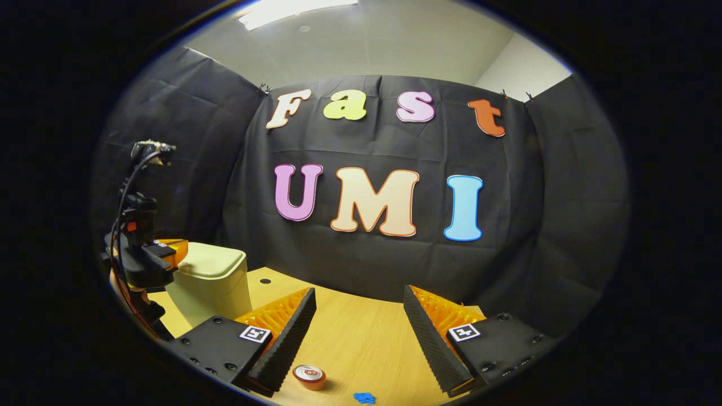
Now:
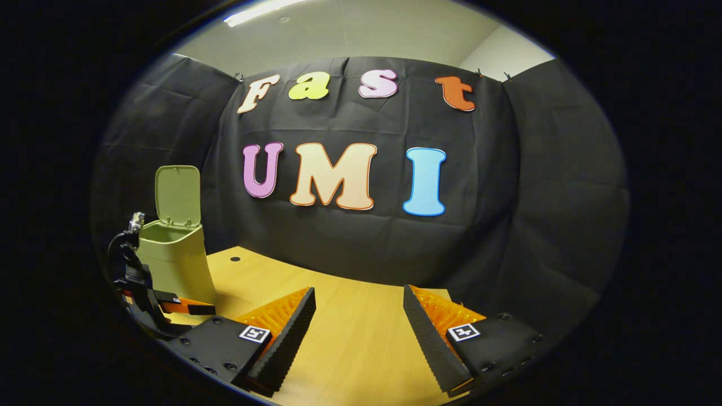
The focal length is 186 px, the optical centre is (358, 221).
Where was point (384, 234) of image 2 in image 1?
[425, 259]
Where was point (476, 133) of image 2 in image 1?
[507, 160]
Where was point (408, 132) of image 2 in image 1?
[447, 159]
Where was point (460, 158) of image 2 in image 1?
[494, 184]
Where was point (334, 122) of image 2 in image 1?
[374, 145]
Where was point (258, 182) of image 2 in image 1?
[293, 204]
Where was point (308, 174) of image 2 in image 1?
[350, 200]
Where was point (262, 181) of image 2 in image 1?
[297, 204]
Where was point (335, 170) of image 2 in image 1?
[379, 196]
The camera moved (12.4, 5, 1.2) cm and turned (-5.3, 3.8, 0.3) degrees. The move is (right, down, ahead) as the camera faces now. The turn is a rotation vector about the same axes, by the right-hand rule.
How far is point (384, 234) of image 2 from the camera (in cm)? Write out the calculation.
In image 1: (425, 259)
Lens distortion: too large to triangulate
Depth ≈ 72.2 cm
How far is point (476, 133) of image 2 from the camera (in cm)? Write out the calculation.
In image 1: (507, 160)
Lens distortion: too large to triangulate
Depth ≈ 58.0 cm
